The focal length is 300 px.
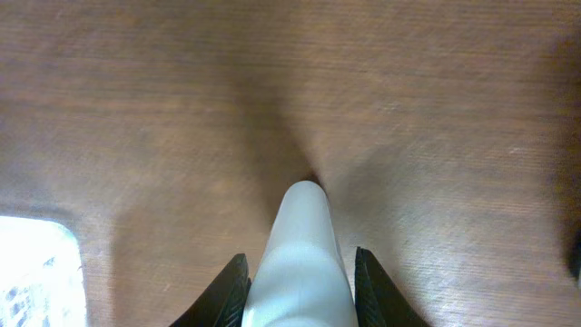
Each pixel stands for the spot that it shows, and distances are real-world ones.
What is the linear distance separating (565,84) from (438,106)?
0.198 ft

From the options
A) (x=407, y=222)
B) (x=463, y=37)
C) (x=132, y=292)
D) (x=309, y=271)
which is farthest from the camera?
(x=132, y=292)

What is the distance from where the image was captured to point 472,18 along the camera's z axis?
0.465 feet

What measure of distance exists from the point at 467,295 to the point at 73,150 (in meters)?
0.25

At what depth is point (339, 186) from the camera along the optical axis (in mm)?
164

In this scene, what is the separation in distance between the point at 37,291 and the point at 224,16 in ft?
0.56

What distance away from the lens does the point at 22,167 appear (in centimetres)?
17.7

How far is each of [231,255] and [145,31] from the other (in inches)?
5.30

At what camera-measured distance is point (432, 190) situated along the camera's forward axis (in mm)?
160

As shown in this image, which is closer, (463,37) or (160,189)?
(463,37)

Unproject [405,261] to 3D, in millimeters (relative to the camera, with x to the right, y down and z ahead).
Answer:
(68, 57, 170)

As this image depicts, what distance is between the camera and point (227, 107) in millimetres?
160

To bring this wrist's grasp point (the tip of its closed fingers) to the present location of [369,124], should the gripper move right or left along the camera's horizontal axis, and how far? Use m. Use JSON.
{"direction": "right", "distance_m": 0.044}

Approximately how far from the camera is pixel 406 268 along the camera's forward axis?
0.562ft

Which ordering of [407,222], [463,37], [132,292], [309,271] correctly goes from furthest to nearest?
[132,292]
[407,222]
[463,37]
[309,271]

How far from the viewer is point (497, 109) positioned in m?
0.15

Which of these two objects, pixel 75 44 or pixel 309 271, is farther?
pixel 75 44

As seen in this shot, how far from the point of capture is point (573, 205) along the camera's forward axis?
6.15 inches

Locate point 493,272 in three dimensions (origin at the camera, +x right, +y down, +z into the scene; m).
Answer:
(0.118, 0.063, 0.168)

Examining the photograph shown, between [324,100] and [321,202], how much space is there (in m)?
0.05

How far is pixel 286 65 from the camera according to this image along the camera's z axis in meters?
0.15

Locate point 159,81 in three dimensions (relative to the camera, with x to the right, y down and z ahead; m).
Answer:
(-0.070, -0.044, 0.160)

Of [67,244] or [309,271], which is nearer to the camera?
[309,271]

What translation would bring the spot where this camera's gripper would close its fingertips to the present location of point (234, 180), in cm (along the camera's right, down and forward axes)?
(-3.0, -2.5, 7.3)

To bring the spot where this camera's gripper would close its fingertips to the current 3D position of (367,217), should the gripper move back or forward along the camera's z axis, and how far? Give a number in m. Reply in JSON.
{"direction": "forward", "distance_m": 0.072}

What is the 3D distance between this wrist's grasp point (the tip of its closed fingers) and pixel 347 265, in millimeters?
91

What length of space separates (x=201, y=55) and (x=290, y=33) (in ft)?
0.16
